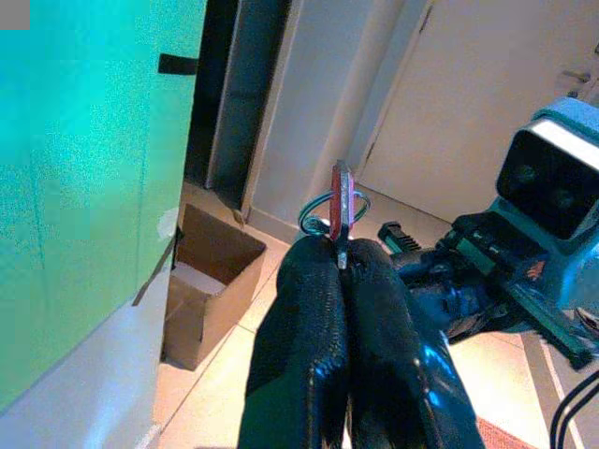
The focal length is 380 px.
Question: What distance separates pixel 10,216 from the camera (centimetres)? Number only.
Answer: 23.7

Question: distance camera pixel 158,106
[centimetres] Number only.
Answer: 33.7

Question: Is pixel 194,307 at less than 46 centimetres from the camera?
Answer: no

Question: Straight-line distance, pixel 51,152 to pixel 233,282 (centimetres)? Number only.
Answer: 72.0

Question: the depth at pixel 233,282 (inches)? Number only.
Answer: 37.1

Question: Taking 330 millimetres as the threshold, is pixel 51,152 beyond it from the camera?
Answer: no

